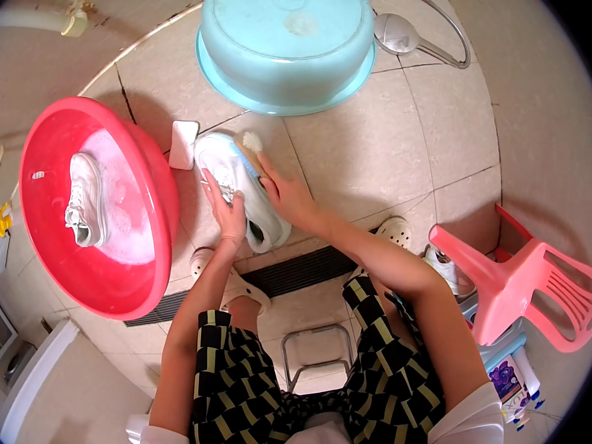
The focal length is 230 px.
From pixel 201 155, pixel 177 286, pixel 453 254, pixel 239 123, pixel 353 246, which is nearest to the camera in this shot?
pixel 353 246

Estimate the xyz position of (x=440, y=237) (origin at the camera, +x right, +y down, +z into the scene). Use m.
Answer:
(0.398, 0.041, 0.537)

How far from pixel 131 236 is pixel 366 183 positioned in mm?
608

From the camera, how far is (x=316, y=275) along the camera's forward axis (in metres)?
0.59

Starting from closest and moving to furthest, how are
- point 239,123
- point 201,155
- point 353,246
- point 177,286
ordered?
point 353,246 < point 201,155 < point 239,123 < point 177,286

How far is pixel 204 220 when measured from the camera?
51.3 centimetres

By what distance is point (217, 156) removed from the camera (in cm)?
39.6

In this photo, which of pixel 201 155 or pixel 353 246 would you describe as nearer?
pixel 353 246

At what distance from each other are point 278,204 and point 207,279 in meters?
0.18

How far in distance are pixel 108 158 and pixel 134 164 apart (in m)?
0.29

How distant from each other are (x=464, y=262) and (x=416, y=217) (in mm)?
181

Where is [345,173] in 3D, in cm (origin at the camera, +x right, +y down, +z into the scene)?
(11.0, -10.7, 49.1)

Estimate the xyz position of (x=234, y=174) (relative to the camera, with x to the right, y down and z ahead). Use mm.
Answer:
(-114, -90, 410)

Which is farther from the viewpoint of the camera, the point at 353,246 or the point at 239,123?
the point at 239,123

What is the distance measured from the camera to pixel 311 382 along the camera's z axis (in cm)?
81.7

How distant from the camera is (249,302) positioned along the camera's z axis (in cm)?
53.0

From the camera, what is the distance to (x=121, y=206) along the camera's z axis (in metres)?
0.46

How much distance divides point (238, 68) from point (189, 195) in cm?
30.9

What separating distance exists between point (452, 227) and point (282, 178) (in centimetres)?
52.4

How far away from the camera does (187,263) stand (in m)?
0.56

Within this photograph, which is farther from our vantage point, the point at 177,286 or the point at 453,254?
the point at 177,286

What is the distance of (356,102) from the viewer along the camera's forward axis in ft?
1.43

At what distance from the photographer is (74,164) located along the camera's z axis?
35.7 cm
